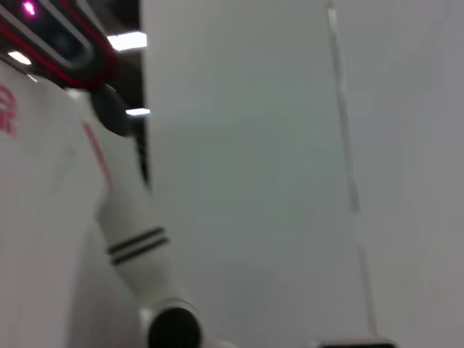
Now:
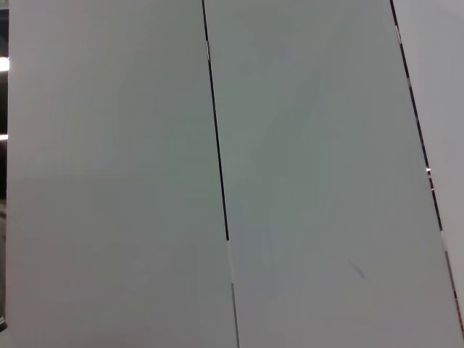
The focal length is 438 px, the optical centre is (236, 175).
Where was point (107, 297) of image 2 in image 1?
[232, 232]
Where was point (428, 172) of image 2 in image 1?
out of view
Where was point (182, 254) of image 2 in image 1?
[300, 196]
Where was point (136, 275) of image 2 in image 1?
[257, 214]
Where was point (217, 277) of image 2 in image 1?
[335, 218]
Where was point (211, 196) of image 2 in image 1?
[328, 141]
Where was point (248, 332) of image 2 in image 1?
[367, 272]
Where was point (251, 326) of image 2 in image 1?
[371, 266]
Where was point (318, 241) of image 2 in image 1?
[443, 185]
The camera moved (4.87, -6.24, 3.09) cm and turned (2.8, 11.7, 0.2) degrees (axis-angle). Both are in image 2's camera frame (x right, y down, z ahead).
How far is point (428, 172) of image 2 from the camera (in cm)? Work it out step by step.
Same point in image 1: out of view, so can't triangulate
Depth ≈ 82.3 cm
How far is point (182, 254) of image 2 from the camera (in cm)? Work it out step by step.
Same point in image 1: (300, 196)
Lens distortion: small
Without the rotation = (300, 196) rotated by (-2.8, -11.7, -0.2) degrees = (210, 217)
Parallax in y = 217 - 254 = -37 px
Pixels from centre = 217 - 175 = 42 px
Depth = (focal length × move down - pixels from centre × move ahead) / parallax = (438 × (-6.24) - 42 × 3.09) / (-37) = (-2733.12 - 129.78) / (-37) = -2862.9 / (-37) = 77.4 cm
